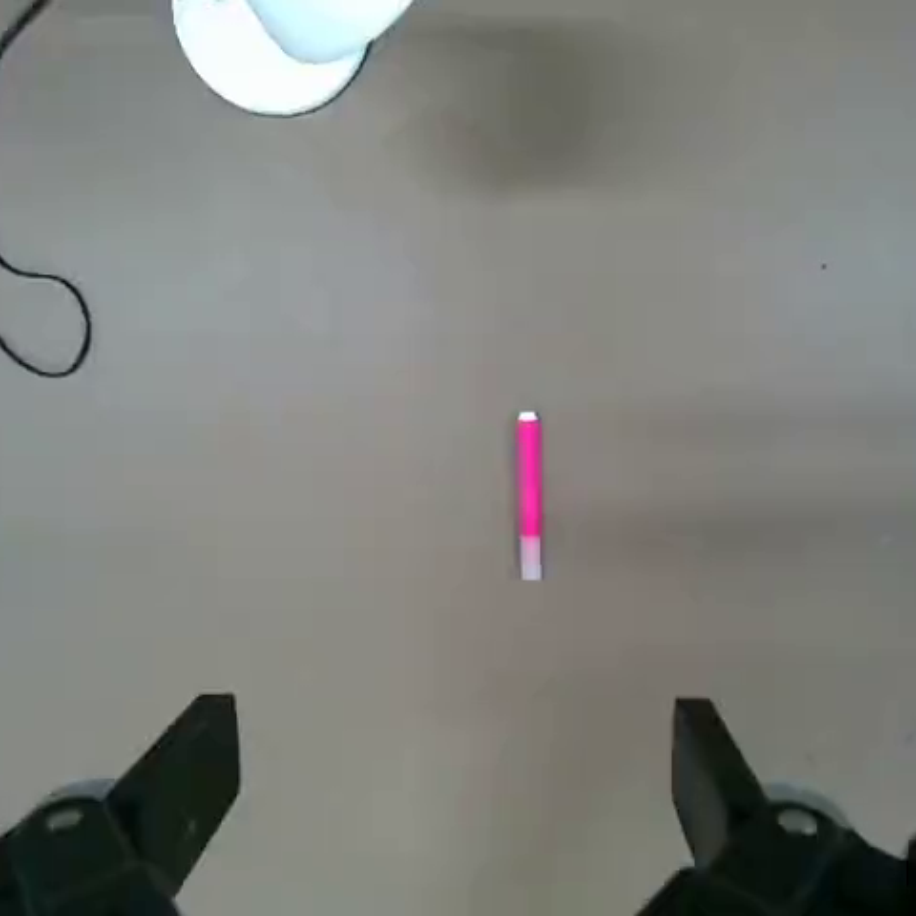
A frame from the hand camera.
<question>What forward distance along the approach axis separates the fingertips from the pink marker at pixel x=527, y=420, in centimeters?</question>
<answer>The pink marker at pixel x=527, y=420 is 42.1cm ahead.</answer>
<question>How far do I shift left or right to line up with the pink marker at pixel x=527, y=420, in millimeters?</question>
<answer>It's 23mm to the right.</answer>
